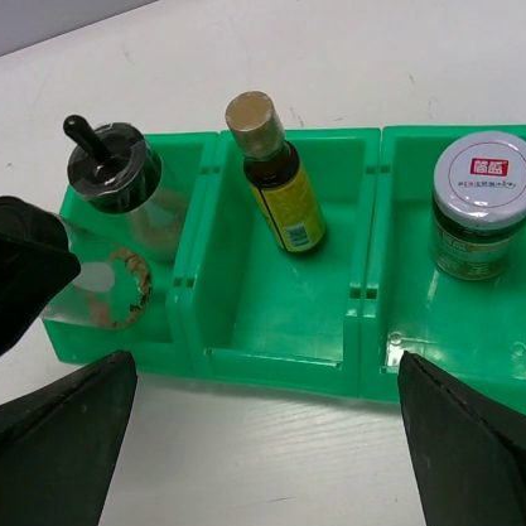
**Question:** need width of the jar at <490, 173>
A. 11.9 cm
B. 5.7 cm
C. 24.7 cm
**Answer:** B.

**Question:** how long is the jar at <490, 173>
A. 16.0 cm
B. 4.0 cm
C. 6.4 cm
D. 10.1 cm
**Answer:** D.

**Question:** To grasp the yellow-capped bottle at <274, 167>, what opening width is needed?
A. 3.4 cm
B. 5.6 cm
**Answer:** A.

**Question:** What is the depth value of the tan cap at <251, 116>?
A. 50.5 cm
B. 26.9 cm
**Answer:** B.

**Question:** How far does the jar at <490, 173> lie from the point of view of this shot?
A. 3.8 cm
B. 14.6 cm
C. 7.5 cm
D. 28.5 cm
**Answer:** D.

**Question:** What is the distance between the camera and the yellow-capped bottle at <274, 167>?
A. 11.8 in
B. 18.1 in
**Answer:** A.

